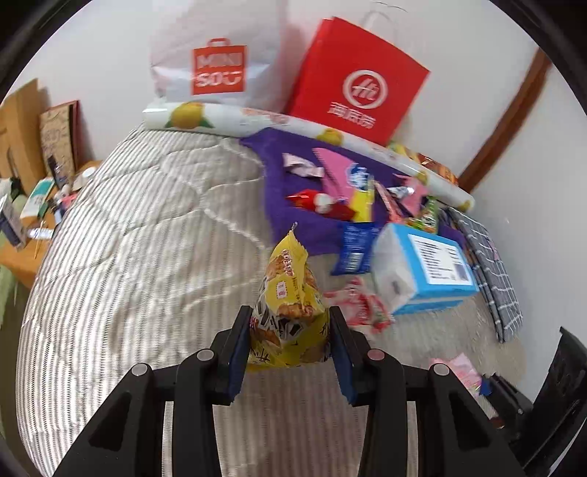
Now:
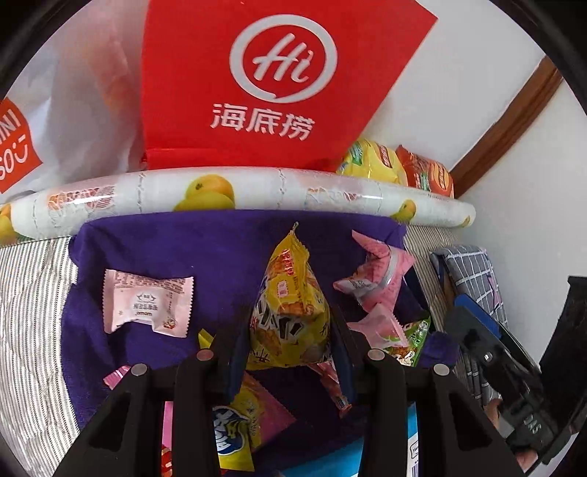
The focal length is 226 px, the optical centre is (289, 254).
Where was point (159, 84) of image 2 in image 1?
[313, 85]
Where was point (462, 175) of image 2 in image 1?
[467, 179]
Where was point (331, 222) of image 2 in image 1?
[383, 168]
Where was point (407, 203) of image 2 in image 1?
[422, 172]
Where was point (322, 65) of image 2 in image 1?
[380, 93]
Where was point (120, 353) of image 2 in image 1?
[286, 180]
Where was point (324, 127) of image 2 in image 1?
[378, 123]
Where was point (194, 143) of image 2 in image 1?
[318, 118]
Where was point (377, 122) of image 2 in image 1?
[404, 134]
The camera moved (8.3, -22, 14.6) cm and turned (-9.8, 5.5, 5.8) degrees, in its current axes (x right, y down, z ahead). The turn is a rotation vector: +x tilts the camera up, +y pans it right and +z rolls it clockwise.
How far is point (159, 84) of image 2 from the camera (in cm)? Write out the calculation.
Same point in image 1: (313, 85)
Lens distortion: too large to triangulate
Estimated depth ≈ 11.6 cm
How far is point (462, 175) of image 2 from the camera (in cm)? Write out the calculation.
Same point in image 1: (467, 179)
Lens distortion: too large to triangulate
Estimated depth ≈ 45.7 cm
